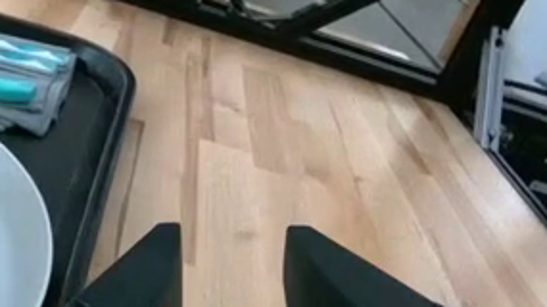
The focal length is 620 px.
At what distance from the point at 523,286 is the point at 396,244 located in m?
0.098

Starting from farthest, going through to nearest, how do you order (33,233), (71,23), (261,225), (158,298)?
1. (71,23)
2. (261,225)
3. (33,233)
4. (158,298)

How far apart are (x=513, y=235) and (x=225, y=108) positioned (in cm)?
26.5

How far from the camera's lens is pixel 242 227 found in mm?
409

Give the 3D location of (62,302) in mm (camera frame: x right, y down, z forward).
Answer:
(-95, 67, 270)

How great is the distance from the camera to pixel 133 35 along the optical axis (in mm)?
639

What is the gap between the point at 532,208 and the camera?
61.8 centimetres

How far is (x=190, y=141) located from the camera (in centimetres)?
48.7

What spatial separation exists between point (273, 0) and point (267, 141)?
0.405 metres

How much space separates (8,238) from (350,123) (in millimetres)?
421

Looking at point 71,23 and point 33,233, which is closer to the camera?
point 33,233

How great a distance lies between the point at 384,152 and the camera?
60.5cm

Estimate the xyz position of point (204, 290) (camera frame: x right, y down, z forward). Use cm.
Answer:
(-3.9, 7.5, 33.8)

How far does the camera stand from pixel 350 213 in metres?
0.482

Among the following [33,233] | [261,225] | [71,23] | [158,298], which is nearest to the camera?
[158,298]

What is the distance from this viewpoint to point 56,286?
273 millimetres

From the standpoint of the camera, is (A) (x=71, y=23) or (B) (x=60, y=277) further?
(A) (x=71, y=23)

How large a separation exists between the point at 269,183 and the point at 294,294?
0.377 meters

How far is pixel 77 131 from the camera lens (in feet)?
1.344

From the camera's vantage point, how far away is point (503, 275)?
48.6 centimetres

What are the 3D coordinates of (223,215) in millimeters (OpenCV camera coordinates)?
(-34, 41, 412)

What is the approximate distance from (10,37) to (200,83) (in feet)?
0.612

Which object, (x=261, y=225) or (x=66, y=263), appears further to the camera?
(x=261, y=225)
